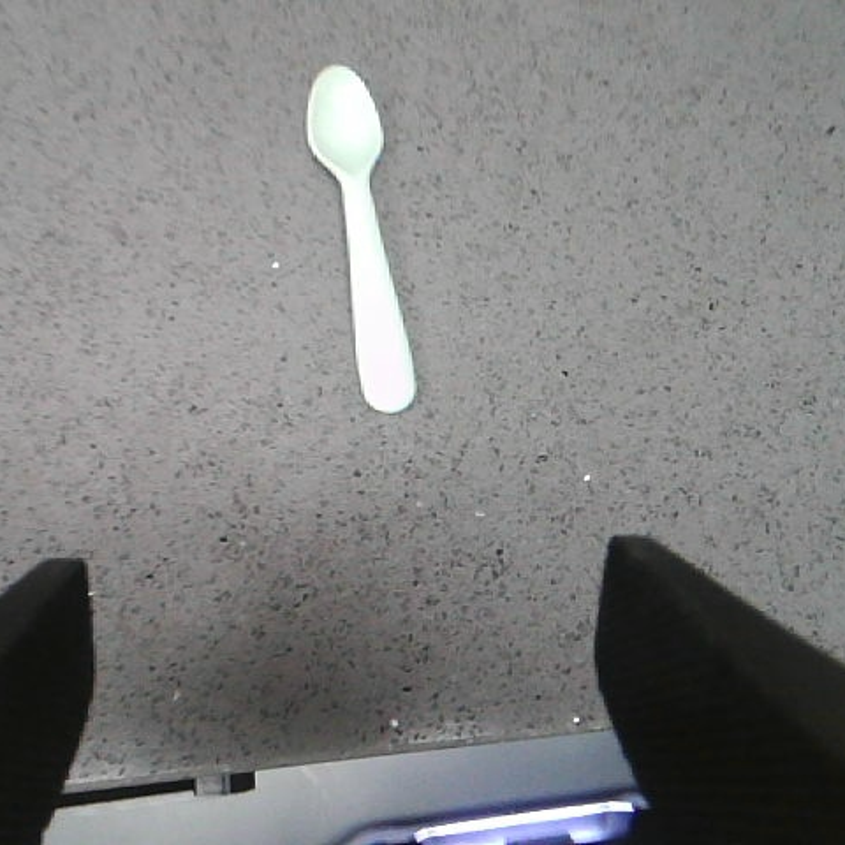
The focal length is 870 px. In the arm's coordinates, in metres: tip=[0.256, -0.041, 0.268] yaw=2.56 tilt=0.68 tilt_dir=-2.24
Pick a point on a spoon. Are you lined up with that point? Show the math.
Spoon: at (344, 122)
Going straight down, the gripper lands at: (288, 631)
Offset right in the picture ≈ 0.019 m
Offset up in the picture ≈ 0.208 m
Picture right, in the arm's axes = (cos(yaw), sin(yaw)) = (cos(2.56), sin(2.56)) = (-0.836, 0.549)
Picture up, in the arm's axes = (-sin(yaw), cos(yaw)) = (-0.549, -0.836)
Move = offset right * picture right + offset up * picture up = 0.019 * (-0.836, 0.549) + 0.208 * (-0.549, -0.836) = (-0.130, -0.163) m
New position = tip + move = (0.256, -0.041) + (-0.130, -0.163) = (0.126, -0.204) m
Length of the move = sqrt((-0.130)^2 + (-0.163)^2) = 0.208 m
Lined up (within 0.02 m)? 0.208 >= 0.02, so no
